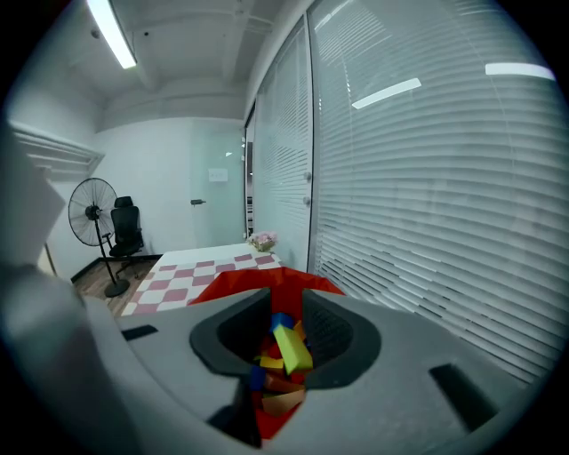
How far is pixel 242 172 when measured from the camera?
227.0 centimetres

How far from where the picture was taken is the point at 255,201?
58.26 inches

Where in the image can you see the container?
(267, 285)

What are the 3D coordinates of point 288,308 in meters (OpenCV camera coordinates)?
(0.005, 0.133, 0.187)

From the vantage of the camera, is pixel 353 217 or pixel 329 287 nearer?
pixel 329 287

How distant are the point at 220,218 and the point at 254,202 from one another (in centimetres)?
105.2

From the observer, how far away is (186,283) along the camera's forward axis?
1.311ft

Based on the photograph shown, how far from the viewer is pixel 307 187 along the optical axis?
0.530 meters

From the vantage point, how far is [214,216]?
2.163 metres

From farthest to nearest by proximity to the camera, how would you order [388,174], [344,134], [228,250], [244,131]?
[244,131], [228,250], [344,134], [388,174]

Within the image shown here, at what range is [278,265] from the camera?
577 millimetres

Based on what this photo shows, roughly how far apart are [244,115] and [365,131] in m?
2.544

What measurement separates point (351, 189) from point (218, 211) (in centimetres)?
227.4

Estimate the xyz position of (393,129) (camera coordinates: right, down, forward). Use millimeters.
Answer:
(253, -222, 221)

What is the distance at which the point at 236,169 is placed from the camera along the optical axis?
220.4 centimetres

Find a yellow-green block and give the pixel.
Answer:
[294, 348]

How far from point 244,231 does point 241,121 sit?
2091 mm

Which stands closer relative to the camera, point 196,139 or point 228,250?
point 228,250

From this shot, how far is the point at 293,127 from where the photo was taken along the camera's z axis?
0.621 m
